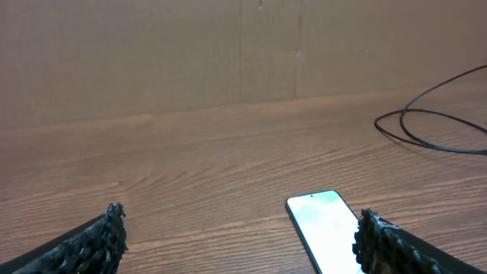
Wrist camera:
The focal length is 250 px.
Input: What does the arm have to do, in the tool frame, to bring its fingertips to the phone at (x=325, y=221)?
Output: 98 millimetres to the right / 149 millimetres down / 151 millimetres forward
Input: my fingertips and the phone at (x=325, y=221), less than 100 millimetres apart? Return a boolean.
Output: False
